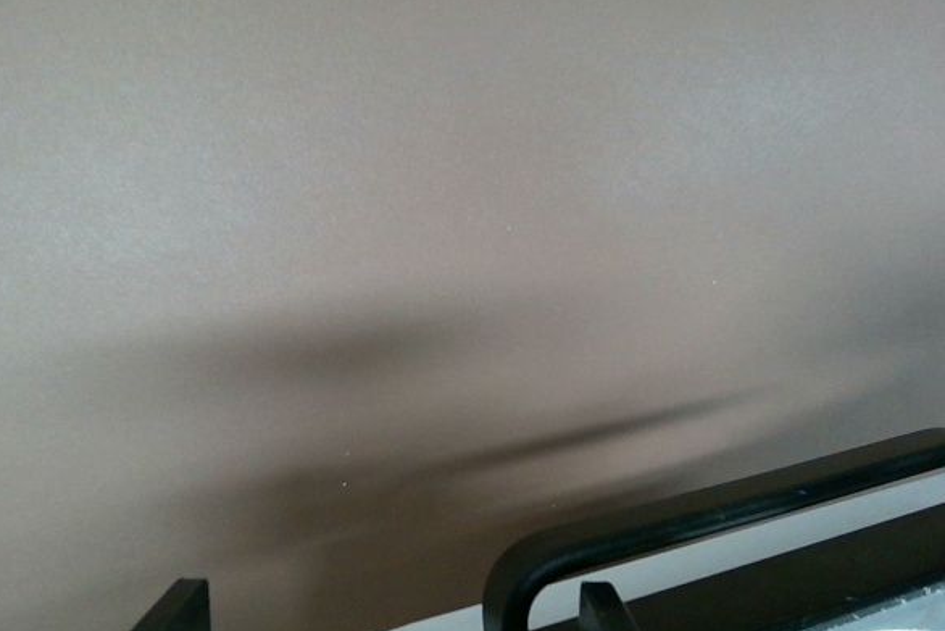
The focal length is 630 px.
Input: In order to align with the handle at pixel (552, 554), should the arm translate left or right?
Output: Confirmed: right.
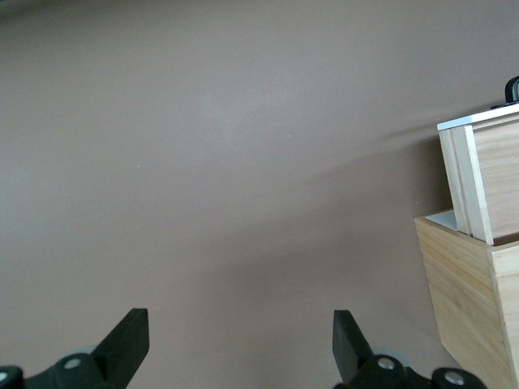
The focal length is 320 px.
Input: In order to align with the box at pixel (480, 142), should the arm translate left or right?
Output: Confirmed: right.
